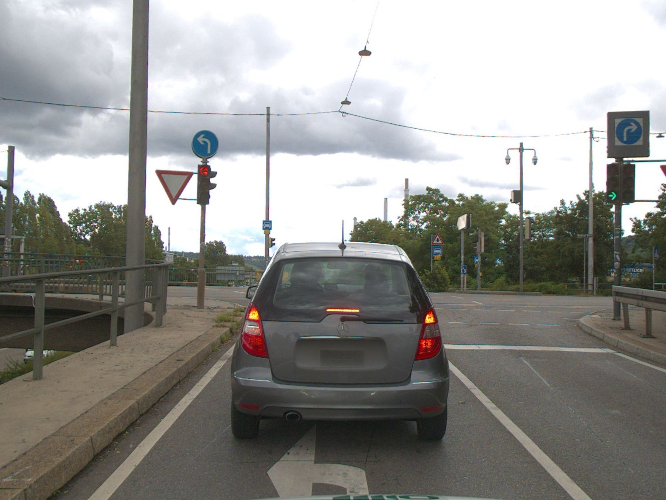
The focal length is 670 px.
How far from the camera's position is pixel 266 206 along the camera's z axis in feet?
152

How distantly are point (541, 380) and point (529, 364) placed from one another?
47.0 inches

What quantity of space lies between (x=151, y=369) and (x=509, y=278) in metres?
47.6

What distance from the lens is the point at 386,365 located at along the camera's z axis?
16.5 feet

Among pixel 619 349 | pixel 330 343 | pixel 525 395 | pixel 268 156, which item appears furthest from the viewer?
pixel 268 156

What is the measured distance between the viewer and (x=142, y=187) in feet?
38.0

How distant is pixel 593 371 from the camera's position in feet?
29.2

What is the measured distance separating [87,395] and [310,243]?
244 centimetres

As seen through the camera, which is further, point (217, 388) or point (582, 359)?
point (582, 359)

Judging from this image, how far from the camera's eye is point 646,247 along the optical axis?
163 feet

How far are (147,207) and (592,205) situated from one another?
41.9 meters

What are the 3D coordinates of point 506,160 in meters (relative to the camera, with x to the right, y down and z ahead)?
(7.62, -3.74, 29.29)

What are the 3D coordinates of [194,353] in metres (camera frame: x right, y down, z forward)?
(-1.78, 1.26, 8.69)

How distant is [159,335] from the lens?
10.4 meters

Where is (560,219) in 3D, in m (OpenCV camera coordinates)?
(17.56, -2.24, 51.47)

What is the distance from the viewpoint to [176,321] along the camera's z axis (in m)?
12.6

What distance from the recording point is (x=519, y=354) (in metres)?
10.3

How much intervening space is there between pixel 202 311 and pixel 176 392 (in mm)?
7717

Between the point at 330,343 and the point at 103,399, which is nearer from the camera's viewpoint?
the point at 330,343

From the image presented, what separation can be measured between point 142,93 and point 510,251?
4670 cm

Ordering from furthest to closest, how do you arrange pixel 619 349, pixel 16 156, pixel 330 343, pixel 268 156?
pixel 268 156 → pixel 16 156 → pixel 619 349 → pixel 330 343

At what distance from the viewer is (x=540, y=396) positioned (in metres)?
7.34

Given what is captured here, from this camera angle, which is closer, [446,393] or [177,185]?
[446,393]
